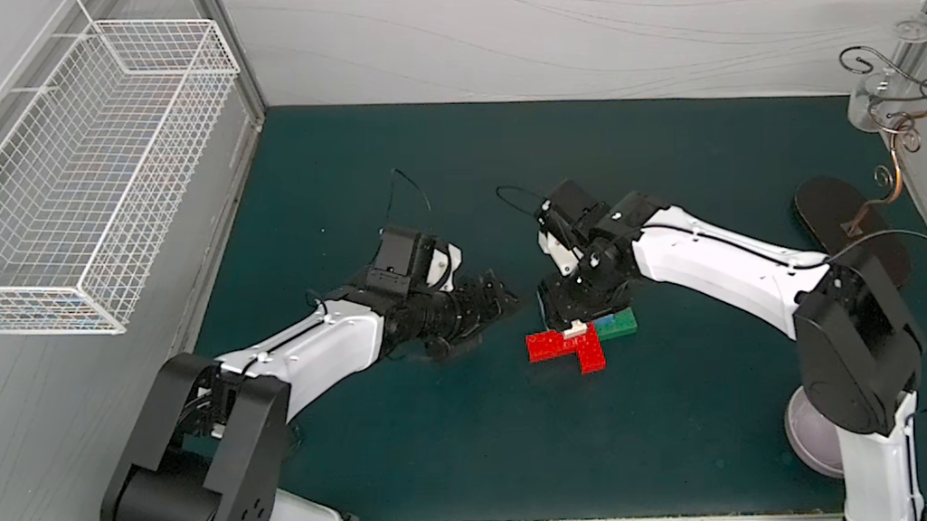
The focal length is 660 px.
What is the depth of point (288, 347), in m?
0.536
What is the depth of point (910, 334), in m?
0.546
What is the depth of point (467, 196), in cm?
83.6
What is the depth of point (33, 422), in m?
0.712
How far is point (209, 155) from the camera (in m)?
0.745
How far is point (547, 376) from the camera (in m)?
0.908
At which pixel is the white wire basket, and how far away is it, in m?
(59, 200), 0.703 m
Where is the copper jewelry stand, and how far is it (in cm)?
(859, 234), 104.1 cm
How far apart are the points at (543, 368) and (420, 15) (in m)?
0.600
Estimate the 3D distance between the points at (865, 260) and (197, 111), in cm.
69.5
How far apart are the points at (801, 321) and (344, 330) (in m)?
0.390
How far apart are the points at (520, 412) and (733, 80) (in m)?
0.723
